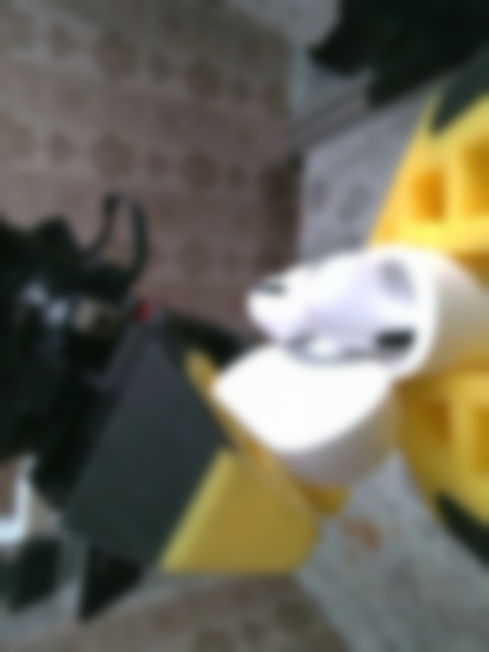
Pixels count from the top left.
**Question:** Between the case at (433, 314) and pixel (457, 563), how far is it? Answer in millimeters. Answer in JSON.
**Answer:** {"value_mm": 460}

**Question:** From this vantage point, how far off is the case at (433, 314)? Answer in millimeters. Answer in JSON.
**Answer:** {"value_mm": 53}

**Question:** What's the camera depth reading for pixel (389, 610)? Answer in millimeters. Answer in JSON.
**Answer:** {"value_mm": 476}

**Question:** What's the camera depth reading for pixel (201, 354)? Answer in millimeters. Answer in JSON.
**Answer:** {"value_mm": 125}

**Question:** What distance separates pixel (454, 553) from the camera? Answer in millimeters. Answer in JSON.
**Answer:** {"value_mm": 399}

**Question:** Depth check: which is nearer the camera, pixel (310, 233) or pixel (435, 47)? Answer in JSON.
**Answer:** {"value": "pixel (435, 47)"}

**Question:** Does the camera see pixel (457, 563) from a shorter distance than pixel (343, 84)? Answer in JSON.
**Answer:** {"value": true}

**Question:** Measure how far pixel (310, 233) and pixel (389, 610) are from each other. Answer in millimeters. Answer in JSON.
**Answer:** {"value_mm": 518}

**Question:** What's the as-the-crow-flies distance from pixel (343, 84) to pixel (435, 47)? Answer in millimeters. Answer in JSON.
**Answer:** {"value_mm": 185}

